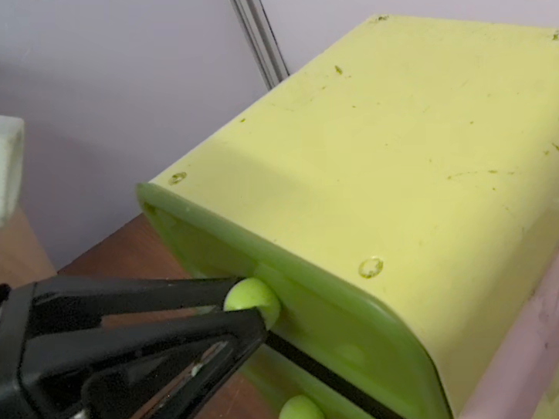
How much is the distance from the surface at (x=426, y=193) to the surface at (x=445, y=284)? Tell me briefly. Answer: Roughly 0.044 meters in a straight line.
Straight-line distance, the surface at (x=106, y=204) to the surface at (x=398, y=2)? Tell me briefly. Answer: My estimate is 0.479 meters.
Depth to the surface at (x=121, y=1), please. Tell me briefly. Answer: 0.717 meters, roughly.
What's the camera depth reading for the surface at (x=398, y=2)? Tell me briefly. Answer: Roughly 0.513 meters.
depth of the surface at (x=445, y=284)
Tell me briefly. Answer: It's about 0.188 meters away.
